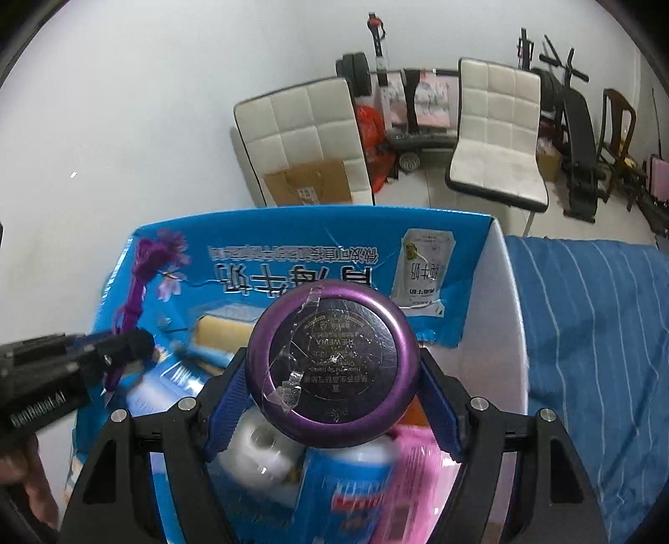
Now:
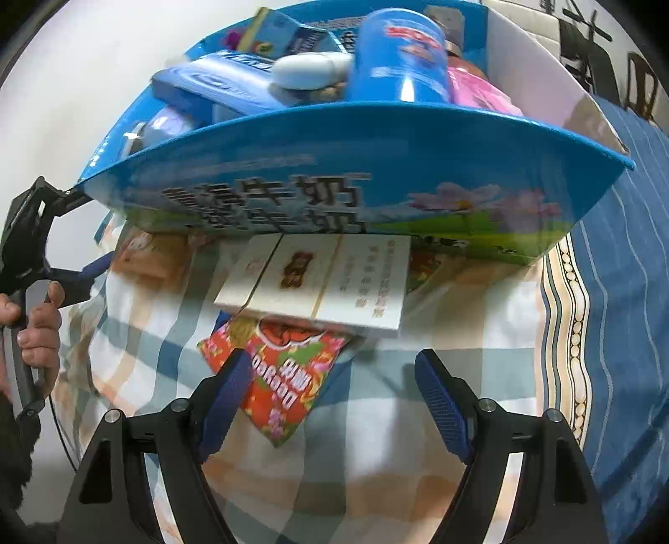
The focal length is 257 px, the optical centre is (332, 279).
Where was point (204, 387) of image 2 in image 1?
on the gripper
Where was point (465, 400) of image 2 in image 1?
on the gripper
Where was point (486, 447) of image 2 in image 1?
on the gripper
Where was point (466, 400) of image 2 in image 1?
on the gripper
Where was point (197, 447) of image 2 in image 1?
on the gripper
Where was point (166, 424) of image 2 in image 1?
on the gripper
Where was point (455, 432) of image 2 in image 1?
on the gripper
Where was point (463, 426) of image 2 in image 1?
on the gripper
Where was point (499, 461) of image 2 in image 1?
on the gripper
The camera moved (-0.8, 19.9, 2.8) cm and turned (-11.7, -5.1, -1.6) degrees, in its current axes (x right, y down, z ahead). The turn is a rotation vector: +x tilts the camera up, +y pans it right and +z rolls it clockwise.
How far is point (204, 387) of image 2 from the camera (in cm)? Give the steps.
Match in image 1: it moves with the camera, so can't triangulate
Estimated depth ≈ 8.2 cm
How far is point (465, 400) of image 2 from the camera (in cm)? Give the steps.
Match in image 1: it moves with the camera, so can't triangulate
Estimated depth ≈ 7.4 cm
